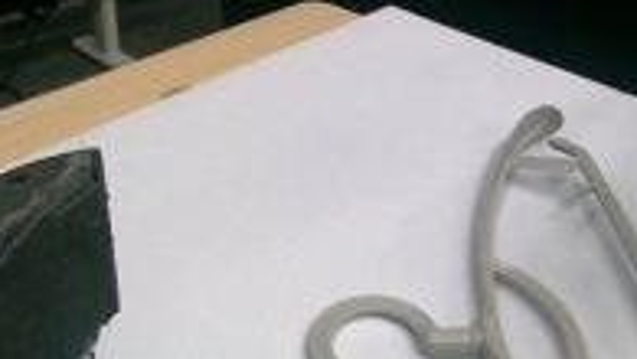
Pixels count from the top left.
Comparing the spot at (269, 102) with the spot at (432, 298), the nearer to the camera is the spot at (432, 298).
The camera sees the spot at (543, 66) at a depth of 618mm.
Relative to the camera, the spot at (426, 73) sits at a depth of 594mm.
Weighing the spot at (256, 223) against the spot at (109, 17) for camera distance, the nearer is the spot at (256, 223).
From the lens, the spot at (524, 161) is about 488mm away.
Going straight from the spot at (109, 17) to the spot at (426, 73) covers 1597mm.
